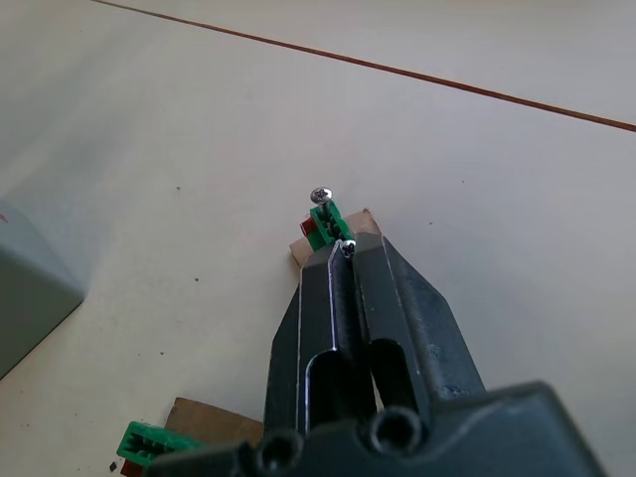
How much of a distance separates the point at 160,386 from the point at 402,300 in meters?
0.093

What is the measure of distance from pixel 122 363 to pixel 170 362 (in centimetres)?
2.0

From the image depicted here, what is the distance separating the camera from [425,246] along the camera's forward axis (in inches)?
4.86

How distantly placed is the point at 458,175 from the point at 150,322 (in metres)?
0.121

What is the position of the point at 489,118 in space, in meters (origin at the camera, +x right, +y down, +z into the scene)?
(0.067, -0.045, 0.150)

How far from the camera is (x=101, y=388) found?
130mm

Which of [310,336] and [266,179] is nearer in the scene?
[310,336]

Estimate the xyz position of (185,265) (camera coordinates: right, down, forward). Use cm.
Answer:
(-5.1, 1.2, 14.8)

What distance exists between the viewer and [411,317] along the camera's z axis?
2.51 inches

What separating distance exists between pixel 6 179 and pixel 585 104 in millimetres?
291

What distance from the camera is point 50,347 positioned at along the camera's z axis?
14.6 cm

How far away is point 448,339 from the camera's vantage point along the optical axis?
0.064 meters

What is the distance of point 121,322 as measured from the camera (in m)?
0.143

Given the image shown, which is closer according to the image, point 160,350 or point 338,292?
point 338,292

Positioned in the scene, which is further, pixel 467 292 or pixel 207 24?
pixel 207 24

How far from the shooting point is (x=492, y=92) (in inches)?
6.22

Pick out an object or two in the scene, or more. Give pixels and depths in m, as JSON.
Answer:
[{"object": "green terminal block", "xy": [326, 218], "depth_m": 0.110}]

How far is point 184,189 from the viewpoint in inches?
6.77
